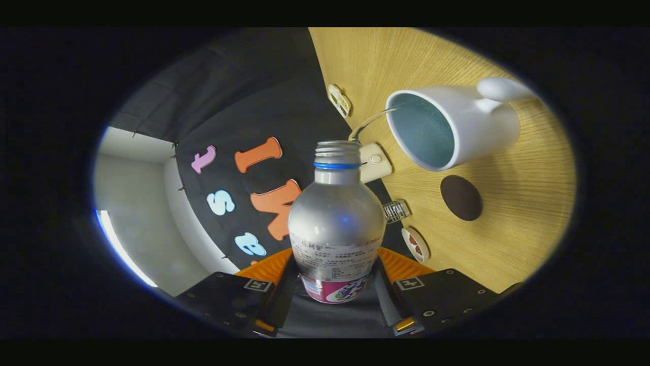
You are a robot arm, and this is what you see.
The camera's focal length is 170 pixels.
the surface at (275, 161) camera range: 0.815 meters.
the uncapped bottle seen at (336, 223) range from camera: 0.085 meters.
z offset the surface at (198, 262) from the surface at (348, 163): 1.054 meters.
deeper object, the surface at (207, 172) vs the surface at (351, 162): The surface at (207, 172).
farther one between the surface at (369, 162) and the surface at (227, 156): The surface at (227, 156).
